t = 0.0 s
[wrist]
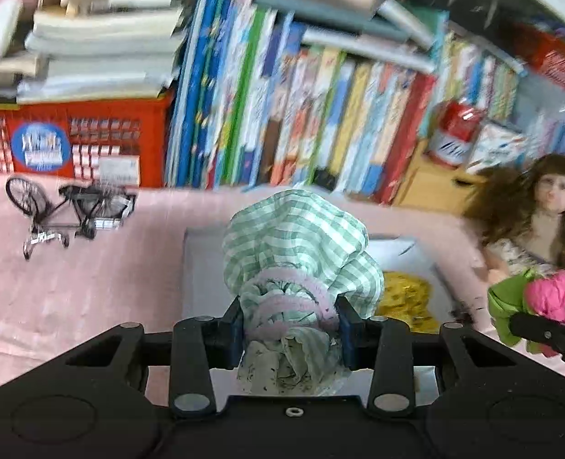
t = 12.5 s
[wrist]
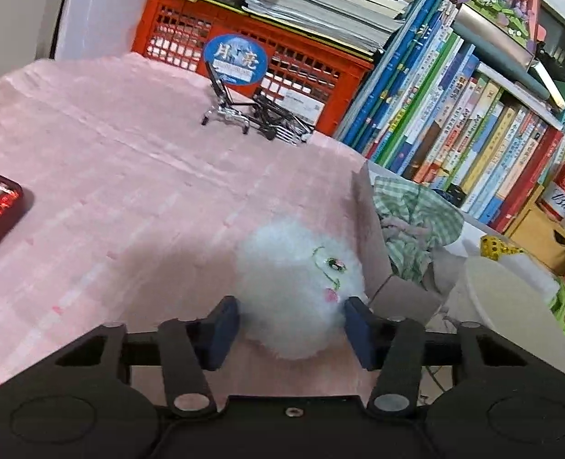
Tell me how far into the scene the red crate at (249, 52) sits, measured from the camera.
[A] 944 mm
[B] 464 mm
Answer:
B
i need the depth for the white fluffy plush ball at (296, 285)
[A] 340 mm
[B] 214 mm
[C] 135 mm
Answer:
C
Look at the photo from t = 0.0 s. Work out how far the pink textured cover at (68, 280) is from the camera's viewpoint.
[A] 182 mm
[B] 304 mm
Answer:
B
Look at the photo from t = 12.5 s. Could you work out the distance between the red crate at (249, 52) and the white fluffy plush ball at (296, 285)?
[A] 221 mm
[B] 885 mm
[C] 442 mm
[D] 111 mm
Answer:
C
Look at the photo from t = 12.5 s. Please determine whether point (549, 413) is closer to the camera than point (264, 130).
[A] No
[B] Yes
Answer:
B
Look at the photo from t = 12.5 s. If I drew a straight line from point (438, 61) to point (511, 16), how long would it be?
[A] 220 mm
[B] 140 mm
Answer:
A
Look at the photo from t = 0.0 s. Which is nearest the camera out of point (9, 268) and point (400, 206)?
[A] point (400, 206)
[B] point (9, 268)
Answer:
B
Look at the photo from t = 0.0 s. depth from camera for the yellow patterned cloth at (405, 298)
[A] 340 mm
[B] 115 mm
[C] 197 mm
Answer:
A
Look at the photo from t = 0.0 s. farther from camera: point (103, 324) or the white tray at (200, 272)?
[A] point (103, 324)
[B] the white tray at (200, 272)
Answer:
B
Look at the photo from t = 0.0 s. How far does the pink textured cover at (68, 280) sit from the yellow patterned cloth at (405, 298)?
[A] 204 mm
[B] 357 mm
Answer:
B
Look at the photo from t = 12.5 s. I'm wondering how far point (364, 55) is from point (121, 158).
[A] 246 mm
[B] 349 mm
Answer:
B
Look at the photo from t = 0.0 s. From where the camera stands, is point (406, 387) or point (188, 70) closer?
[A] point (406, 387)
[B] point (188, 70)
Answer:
A
